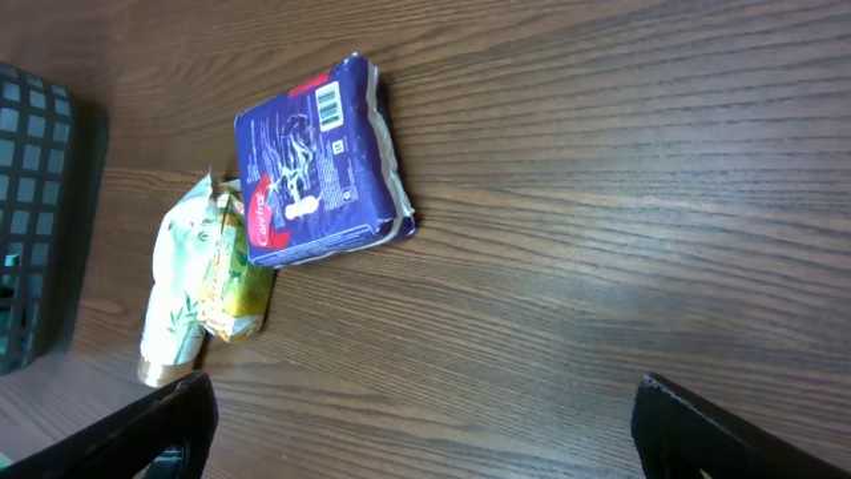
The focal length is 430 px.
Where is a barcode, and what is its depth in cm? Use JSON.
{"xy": [329, 107], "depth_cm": 29.7}
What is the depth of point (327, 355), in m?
0.357
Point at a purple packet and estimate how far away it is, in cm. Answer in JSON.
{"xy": [323, 193], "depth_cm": 29.4}
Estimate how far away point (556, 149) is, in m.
0.280
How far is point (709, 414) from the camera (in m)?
0.072
